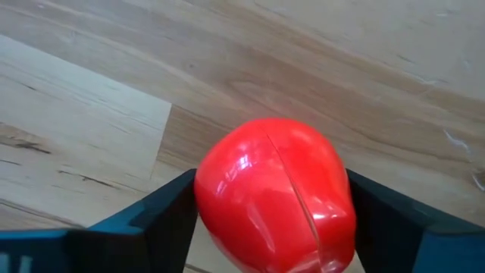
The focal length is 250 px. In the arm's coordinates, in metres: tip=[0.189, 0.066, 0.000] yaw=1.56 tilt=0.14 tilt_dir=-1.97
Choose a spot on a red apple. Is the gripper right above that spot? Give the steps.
Red apple: at (276, 193)
Where the gripper would land: (271, 179)
Gap right in the image ≈ 0.003 m
Gap up in the image ≈ 0.011 m, ignoring height (the point only appears below the landing spot because of the viewpoint)
Image right, in the arm's axes = (cos(yaw), sin(yaw)) = (cos(1.56), sin(1.56)) = (0.011, 1.000)
Image up, in the arm's axes = (-sin(yaw), cos(yaw)) = (-1.000, 0.011)
Move = gap right × image right + gap up × image up = 0.003 × (0.011, 1.000) + 0.011 × (-1.000, 0.011) = (-0.011, 0.003) m
Target = tip + move = (0.189, 0.066) + (-0.011, 0.003) = (0.178, 0.069) m
Length of the move = √((-0.011)² + 0.003²) = 0.011 m
Lined up (within 0.02 m)? 0.011 < 0.02, so yes
